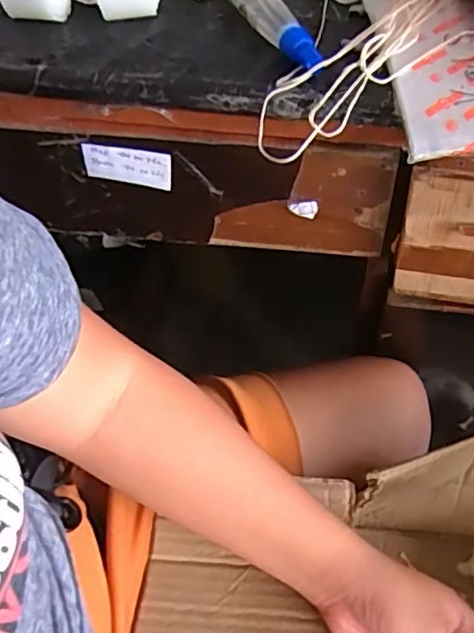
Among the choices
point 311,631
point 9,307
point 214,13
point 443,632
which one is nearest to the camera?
point 9,307

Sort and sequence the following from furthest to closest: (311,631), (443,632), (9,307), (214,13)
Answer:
(214,13), (311,631), (443,632), (9,307)

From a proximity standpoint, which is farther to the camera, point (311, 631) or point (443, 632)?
point (311, 631)

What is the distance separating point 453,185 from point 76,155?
0.296 meters

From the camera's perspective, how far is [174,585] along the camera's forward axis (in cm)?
44.7

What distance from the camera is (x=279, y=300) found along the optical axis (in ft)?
3.781

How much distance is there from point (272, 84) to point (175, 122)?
81 mm

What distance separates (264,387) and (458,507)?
0.709ft

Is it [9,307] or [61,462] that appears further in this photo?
[61,462]

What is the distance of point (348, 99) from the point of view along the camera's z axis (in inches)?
15.37

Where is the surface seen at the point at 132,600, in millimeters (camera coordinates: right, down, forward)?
(-68, 193, 444)

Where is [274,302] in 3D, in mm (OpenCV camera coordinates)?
(79, -32, 1155)

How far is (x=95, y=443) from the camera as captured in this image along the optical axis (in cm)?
39.3

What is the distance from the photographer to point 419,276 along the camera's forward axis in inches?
18.65

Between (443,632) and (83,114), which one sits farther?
(83,114)

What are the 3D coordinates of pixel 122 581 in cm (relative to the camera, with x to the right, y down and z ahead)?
(-7.6, 18.1, 44.4)

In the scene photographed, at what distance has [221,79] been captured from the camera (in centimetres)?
41.5

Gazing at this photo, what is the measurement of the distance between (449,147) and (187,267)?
87.7 cm

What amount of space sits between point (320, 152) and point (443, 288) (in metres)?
0.158

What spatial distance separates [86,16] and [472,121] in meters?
0.316

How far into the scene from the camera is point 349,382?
0.552 m

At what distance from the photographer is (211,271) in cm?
120.0

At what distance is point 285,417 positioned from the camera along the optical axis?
20.29 inches
